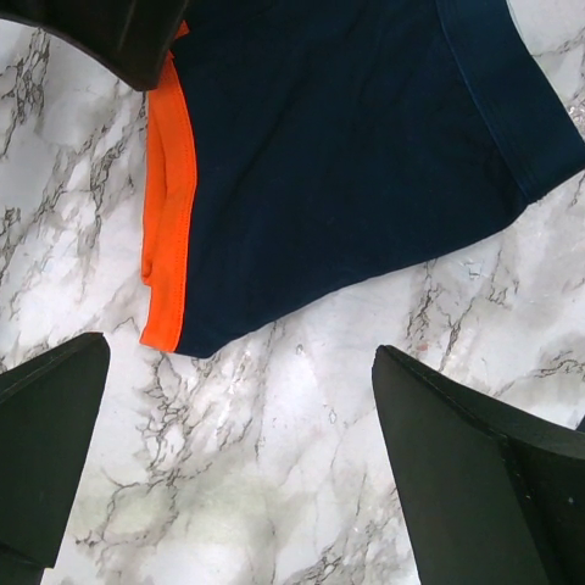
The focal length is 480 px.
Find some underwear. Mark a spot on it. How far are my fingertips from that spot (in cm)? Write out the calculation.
Where the fingertips would meet: pixel (228, 358), depth ≈ 14.9 cm
Underwear: pixel (336, 145), depth ≈ 25.6 cm
Forward = object depth - fingertip depth = 25.6 - 14.9 = 10.7 cm
Right of the fingertips ≈ 5.3 cm
Down from the fingertips ≈ -10.1 cm
Total distance = √(forward² + right² + down²) = √(10.7² + 5.3² + (-10.1)²) = 15.6 cm
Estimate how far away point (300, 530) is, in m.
0.288
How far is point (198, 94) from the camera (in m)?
0.266
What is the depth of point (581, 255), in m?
0.246
